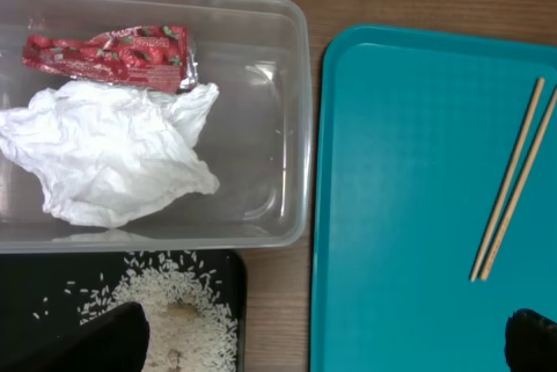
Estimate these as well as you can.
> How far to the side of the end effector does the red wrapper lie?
Something like 16.3 centimeters left.
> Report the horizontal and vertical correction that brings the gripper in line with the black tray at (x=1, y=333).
The move is 29.2 centimeters left and 18.8 centimeters down.
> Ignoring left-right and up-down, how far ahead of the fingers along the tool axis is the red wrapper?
26.7 centimeters from the fingertips.
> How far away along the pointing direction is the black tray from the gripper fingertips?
About 17.2 centimeters.
